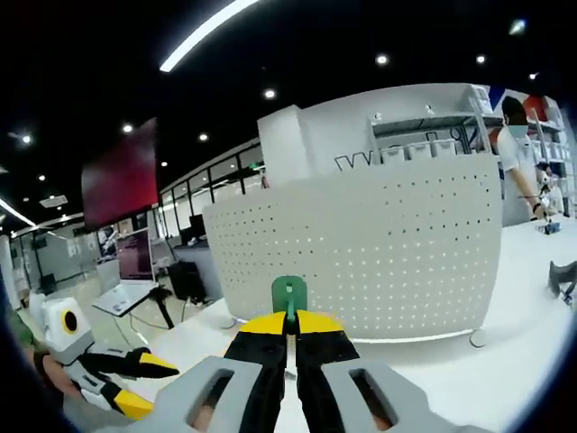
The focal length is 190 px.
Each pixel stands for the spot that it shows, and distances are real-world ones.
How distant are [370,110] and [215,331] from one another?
2964 millimetres

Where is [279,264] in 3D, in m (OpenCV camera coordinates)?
(-0.026, 0.093, 0.416)

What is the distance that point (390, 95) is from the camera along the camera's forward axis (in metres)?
2.036

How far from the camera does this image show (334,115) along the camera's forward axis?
249.4 cm

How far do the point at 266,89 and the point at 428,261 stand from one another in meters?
2.646

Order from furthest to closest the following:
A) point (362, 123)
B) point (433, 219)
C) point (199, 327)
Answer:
point (362, 123) → point (199, 327) → point (433, 219)

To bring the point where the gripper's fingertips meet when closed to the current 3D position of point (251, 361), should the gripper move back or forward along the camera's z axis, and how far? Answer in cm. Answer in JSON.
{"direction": "back", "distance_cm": 7.1}

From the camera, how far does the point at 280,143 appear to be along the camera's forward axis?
269.7 cm

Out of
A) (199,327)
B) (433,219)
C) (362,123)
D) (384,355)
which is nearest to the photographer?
(433,219)

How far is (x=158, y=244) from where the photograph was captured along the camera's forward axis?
13.355ft

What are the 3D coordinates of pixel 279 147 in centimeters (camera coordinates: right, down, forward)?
(-17.7, -113.8, 271.2)

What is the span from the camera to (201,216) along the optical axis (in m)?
2.765

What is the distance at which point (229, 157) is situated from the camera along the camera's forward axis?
404.3cm

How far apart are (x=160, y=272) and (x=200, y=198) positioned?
2.254 m

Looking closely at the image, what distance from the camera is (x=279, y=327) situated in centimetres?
8.6

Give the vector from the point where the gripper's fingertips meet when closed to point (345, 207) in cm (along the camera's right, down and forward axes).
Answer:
(8.4, -8.2, 19.9)

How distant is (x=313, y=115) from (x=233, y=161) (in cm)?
215.4

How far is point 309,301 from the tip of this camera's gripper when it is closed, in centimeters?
29.8

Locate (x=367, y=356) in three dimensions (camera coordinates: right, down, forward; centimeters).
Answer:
(15.9, 28.1, 30.5)

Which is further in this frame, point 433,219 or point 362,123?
point 362,123

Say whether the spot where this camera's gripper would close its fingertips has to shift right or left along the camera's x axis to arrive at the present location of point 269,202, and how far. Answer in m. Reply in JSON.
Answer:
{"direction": "left", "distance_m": 0.059}

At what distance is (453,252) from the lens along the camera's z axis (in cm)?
24.4

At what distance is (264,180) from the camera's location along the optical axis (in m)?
2.759

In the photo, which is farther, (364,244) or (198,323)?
(198,323)

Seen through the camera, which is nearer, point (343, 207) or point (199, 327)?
point (343, 207)

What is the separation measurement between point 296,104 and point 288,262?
306.8 centimetres

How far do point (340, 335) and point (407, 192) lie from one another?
10.86 inches
